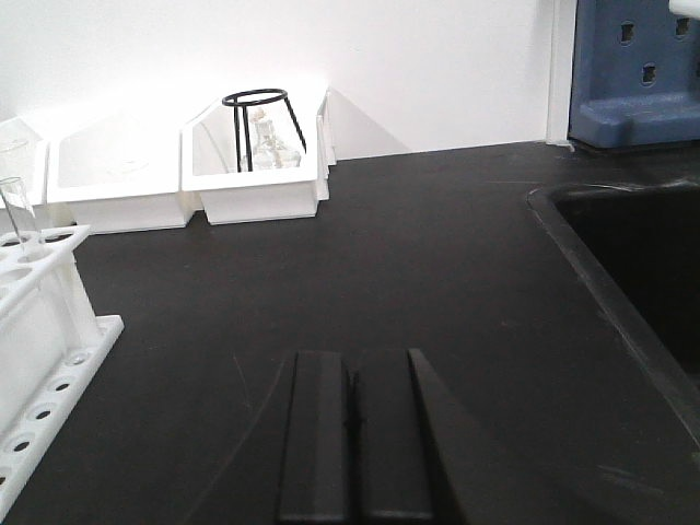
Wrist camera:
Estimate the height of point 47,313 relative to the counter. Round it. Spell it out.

Six centimetres

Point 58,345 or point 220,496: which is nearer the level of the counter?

Point 58,345

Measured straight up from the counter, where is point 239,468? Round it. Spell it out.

Nineteen centimetres

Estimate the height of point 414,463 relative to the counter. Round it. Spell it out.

Eighteen centimetres

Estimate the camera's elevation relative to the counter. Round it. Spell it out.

Twenty-five centimetres

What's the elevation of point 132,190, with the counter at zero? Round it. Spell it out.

Six centimetres

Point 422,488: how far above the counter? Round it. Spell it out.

Eighteen centimetres

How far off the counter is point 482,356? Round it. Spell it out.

Zero centimetres

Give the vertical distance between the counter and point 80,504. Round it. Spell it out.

Zero centimetres

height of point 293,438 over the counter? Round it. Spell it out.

Nineteen centimetres

